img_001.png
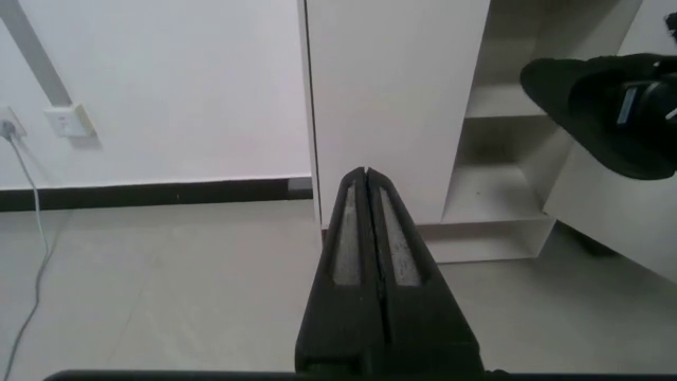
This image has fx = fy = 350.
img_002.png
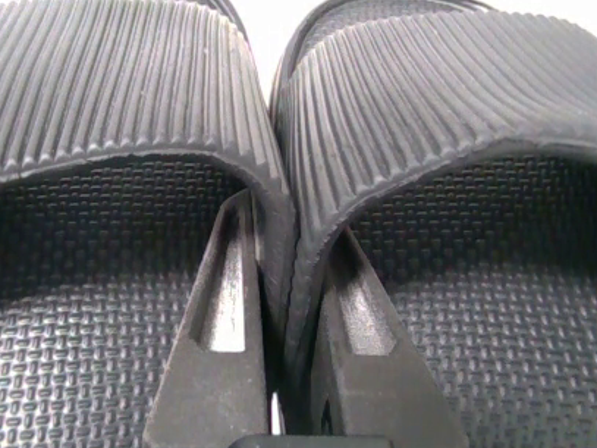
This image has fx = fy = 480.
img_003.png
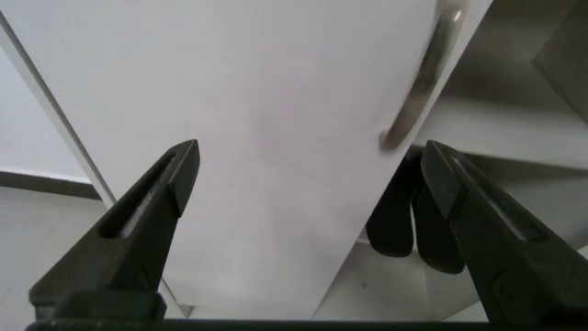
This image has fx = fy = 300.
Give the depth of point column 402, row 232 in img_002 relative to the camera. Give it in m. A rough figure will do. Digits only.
0.13
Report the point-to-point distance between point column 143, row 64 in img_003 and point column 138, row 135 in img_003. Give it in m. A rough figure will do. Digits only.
0.08
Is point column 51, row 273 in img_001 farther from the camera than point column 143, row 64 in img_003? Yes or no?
yes
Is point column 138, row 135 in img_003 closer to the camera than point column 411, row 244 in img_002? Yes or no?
no
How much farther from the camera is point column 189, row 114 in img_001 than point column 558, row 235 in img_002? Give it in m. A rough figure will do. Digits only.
0.50
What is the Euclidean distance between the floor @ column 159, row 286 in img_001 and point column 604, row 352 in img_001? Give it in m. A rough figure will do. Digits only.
0.75
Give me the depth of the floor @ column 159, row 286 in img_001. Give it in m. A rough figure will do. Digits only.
0.62
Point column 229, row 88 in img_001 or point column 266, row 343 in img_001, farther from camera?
point column 229, row 88 in img_001
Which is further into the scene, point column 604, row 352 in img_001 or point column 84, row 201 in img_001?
point column 84, row 201 in img_001
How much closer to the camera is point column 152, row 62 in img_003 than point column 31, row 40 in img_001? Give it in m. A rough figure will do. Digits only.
0.32
